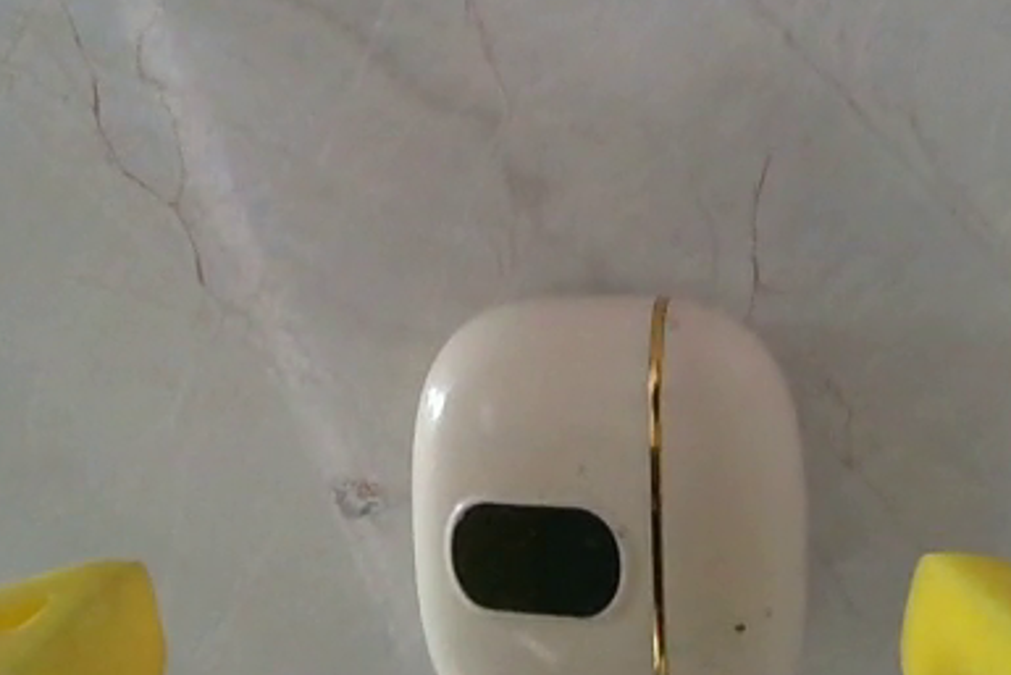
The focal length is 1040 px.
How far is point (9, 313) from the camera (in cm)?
15.2
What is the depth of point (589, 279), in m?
0.133
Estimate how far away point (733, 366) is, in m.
0.115
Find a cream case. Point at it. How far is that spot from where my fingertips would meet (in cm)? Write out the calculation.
Where the fingertips would meet: pixel (529, 613), depth ≈ 9.3 cm
Cream case: pixel (610, 458), depth ≈ 11.1 cm
Ahead = object depth − fingertip depth = 11.1 − 9.3 = 1.8 cm
Right of the fingertips ≈ 0.9 cm
Down from the fingertips ≈ -1.0 cm
Distance = √(ahead² + right² + down²) = √(1.8² + 0.9² + (-1.0)²) = 2.2 cm
